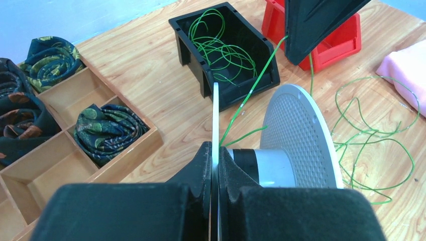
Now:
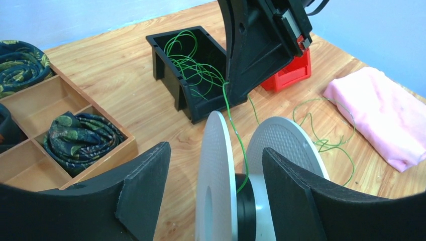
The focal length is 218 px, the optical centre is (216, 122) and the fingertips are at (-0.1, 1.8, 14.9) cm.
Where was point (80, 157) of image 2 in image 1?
[105, 149]
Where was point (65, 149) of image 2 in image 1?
[90, 142]
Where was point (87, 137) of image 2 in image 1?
[110, 129]
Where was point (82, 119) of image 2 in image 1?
[107, 111]
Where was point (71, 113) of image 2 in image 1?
[95, 106]
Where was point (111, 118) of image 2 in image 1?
[135, 109]
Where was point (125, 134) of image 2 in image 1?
[147, 125]
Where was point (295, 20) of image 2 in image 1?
out of view
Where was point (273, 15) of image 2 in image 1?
out of view
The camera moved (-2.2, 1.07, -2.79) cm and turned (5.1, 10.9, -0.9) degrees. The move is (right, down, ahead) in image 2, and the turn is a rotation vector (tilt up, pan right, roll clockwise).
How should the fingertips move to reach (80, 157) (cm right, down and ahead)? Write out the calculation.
Match in image 1: (105, 149)
Lens distortion: small
Without the rotation = (105, 149) rotated by (-5.1, -10.9, 0.9) degrees = (43, 172)
Parallax in x = 43 - 80 = -37 px
Pixels from centre = 43 - 216 = -173 px
Depth = (focal length × move right - pixels from centre × move ahead) / parallax = (218 × (-2.2) - (-173) × (-2.79)) / (-37) = (-479.6 - 482.67) / (-37) = -962.27 / (-37) = 26.0 cm
Right of the camera ≈ -16.5 cm
Down from the camera ≈ 4.3 cm
From the fingertips = (right, down, depth) - fingertips = (-16.5, 4.3, 26.0) - (-0.1, 1.8, 14.9) = (-16.4, 2.5, 11.1) cm
Between the fingers? no
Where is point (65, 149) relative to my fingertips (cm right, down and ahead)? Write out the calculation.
Match in image 1: (90, 142)
Lens distortion: small
Without the rotation = (90, 142) rotated by (-5.1, -10.9, 0.9) degrees = (24, 164)
Parallax in x = 24 - 65 = -41 px
Pixels from centre = 24 - 216 = -192 px
Depth = (focal length × move right - pixels from centre × move ahead) / parallax = (218 × (-2.2) - (-192) × (-2.79)) / (-41) = (-479.6 - 535.68) / (-41) = -1015.28 / (-41) = 24.8 cm
Right of the camera ≈ -17.5 cm
Down from the camera ≈ 3.2 cm
From the fingertips = (right, down, depth) - fingertips = (-17.5, 3.2, 24.8) - (-0.1, 1.8, 14.9) = (-17.4, 1.4, 9.9) cm
Between the fingers? no
